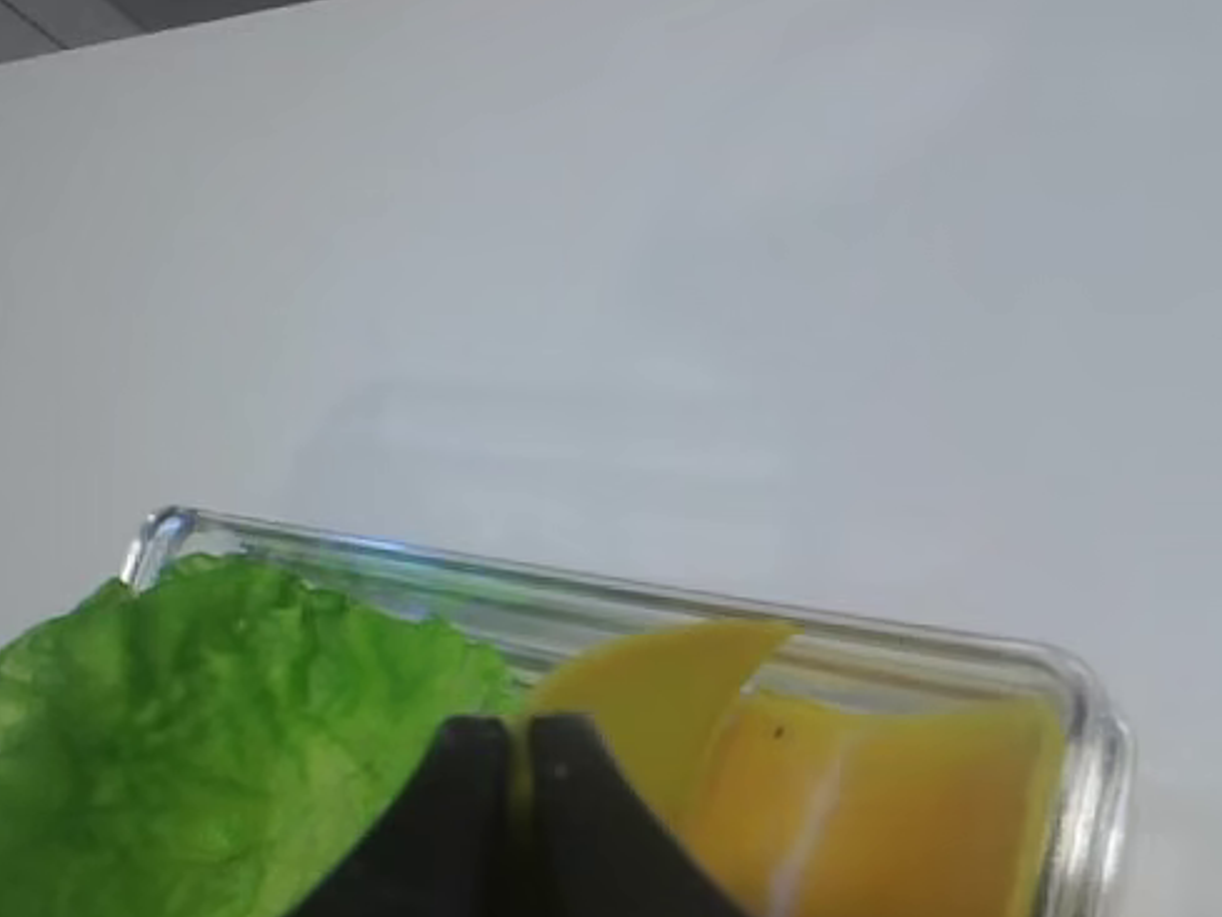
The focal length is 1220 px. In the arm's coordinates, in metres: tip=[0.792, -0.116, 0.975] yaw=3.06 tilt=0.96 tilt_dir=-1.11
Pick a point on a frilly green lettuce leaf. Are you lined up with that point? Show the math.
Frilly green lettuce leaf: pixel (178, 780)
Where the gripper would land if lowered straight down: (835, 899)
Error right in the picture ≈ -0.136 m
Error up in the picture ≈ 0.031 m
Picture right, in the arm's axes = (cos(yaw), sin(yaw)) = (cos(3.06), sin(3.06)) = (-0.997, 0.082)
Picture up, in the arm's axes = (-sin(yaw), cos(yaw)) = (-0.082, -0.997)
Move = error right × picture right + error up × picture up = -0.136 × (-0.997, 0.082) + 0.031 × (-0.082, -0.997) = (0.133, -0.042) m
Target = tip + move = (0.792, -0.116) + (0.133, -0.042) = (0.925, -0.158) m
Distance to move = √(0.133² + (-0.042)²) = 0.139 m
Lined up (within 0.02 m)? 0.139 ≥ 0.02, so no
